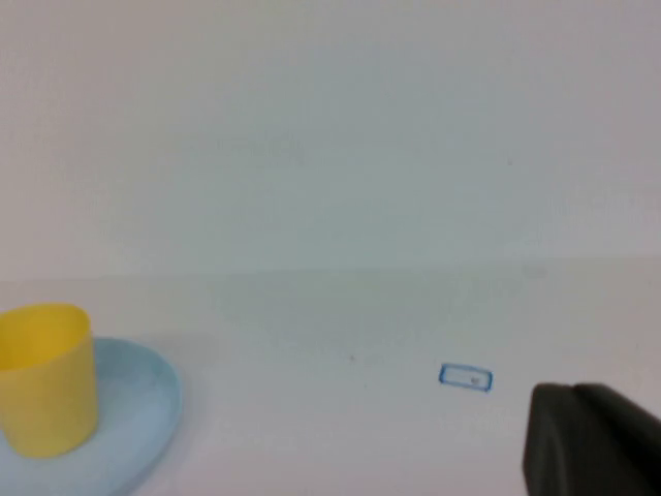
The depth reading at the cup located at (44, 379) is 36 cm.
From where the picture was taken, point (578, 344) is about 47 cm away.
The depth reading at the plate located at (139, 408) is 42 cm.
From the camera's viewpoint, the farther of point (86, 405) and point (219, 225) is point (219, 225).
